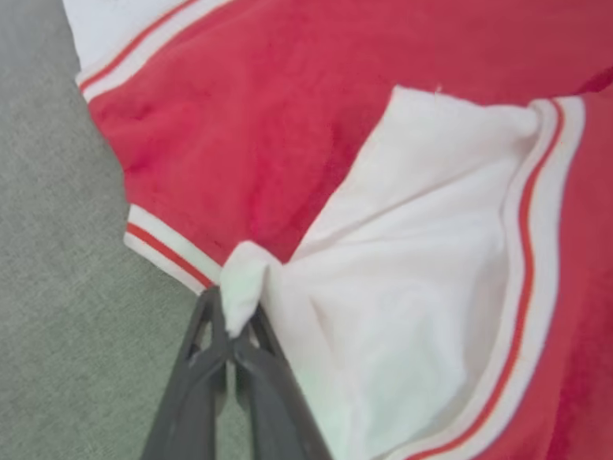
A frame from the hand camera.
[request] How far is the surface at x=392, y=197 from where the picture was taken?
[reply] 15.0 cm
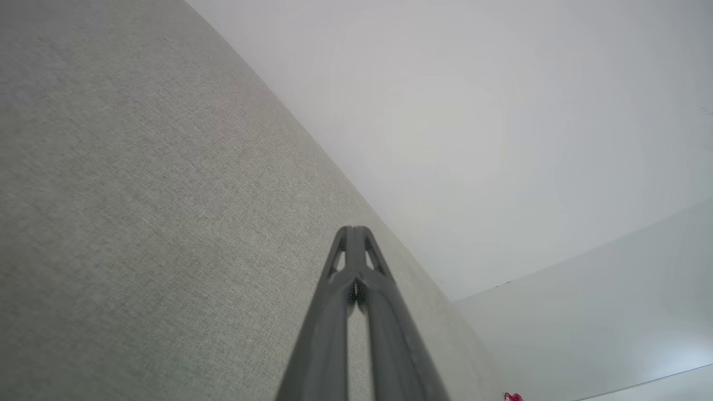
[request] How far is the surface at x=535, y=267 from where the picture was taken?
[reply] 74.5 cm
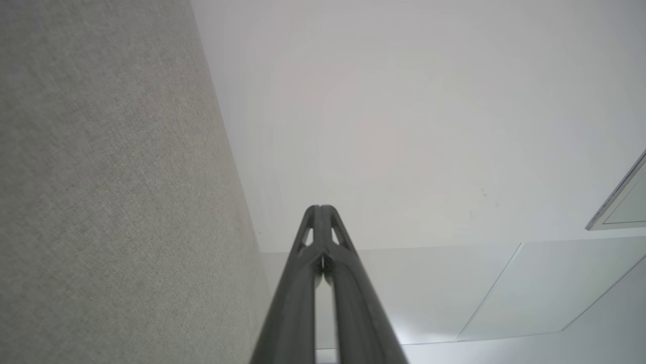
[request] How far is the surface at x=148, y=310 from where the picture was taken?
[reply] 19.3 cm
